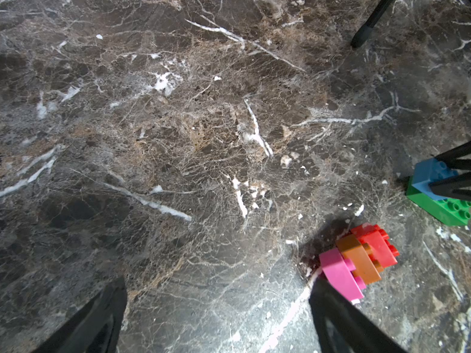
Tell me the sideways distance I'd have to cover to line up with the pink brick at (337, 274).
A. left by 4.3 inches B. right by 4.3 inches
B. right by 4.3 inches
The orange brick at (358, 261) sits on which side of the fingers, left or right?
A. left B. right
B. right
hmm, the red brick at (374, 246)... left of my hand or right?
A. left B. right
B. right
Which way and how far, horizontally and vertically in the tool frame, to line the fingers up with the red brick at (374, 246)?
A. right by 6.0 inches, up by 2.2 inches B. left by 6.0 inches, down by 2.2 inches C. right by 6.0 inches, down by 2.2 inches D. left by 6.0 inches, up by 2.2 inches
C. right by 6.0 inches, down by 2.2 inches
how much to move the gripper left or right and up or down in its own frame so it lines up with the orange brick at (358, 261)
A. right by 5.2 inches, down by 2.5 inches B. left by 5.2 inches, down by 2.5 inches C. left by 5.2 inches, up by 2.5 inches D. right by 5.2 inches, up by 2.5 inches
A. right by 5.2 inches, down by 2.5 inches
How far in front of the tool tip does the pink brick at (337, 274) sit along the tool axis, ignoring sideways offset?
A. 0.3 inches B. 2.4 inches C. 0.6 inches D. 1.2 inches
B. 2.4 inches
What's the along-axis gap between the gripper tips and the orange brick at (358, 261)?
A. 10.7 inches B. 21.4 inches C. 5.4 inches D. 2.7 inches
D. 2.7 inches
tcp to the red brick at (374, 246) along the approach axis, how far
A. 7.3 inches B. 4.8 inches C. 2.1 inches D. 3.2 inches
D. 3.2 inches
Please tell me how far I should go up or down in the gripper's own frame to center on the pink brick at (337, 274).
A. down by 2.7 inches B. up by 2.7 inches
A. down by 2.7 inches
